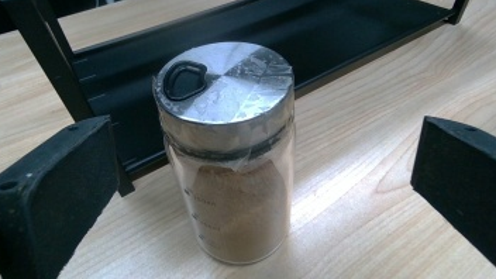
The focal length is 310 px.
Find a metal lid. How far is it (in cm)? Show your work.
Position in the image: (223, 86)
Edges: (155, 97), (293, 97)
Size in pixels = 293 - 155 = 138 px
Physical size ≈ 4.8 cm
Depth = focal length * physical size / size in pixels = 310 * 4.8 / 138 = 10.8 cm
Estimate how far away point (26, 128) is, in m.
0.265
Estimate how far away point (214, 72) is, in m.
0.116
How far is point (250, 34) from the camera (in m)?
0.328
